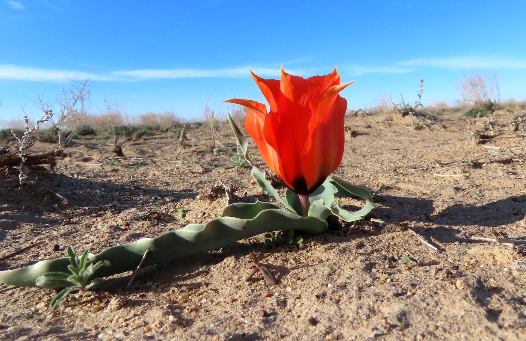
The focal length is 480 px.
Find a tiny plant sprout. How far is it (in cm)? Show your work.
Location: (72, 278)
Edges: (40, 287), (102, 260)
Span in the image = sqrt((102 - 40)^2 + (287 - 260)^2) = 68 px
Real span: about 3.3 cm
Depth = focal length * real span / span in the image = 480 * 3.3 / 68 = 23.3 cm
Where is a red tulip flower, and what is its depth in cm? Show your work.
Location: (299, 128)
Edges: (293, 76), (307, 201)
Span in the image = sqrt((307 - 293)^2 + (201 - 76)^2) = 126 px
Real span: about 6.4 cm
Depth = focal length * real span / span in the image = 480 * 6.4 / 126 = 24.4 cm
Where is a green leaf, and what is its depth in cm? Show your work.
Location: (255, 170)
Edges: (227, 113), (290, 211)
Span in the image = sqrt((290 - 227)^2 + (211 - 113)^2) = 117 px
Real span: about 7.3 cm
Depth = focal length * real span / span in the image = 480 * 7.3 / 117 = 29.9 cm
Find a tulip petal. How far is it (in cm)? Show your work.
Location: (292, 127)
Edges: (290, 188), (294, 76)
Span in the image = sqrt((294 - 290)^2 + (188 - 76)^2) = 112 px
Real span: about 5.6 cm
Depth = focal length * real span / span in the image = 480 * 5.6 / 112 = 24.0 cm
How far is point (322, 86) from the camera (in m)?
0.238
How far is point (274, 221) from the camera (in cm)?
25.2
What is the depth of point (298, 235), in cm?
27.6
